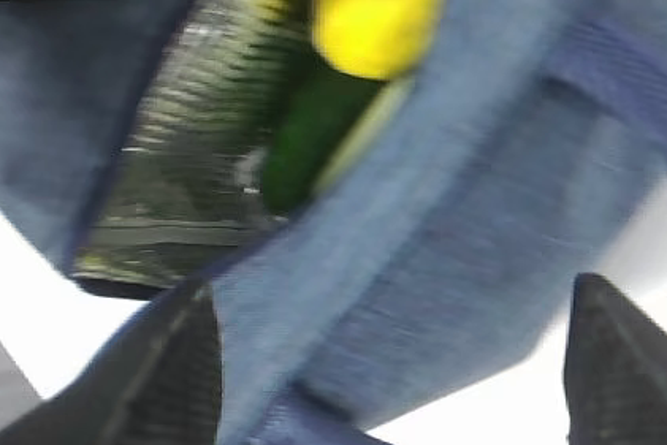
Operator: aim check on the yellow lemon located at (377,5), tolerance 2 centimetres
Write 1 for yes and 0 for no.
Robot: 1
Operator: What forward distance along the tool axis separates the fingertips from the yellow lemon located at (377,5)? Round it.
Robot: Around 7 inches forward.
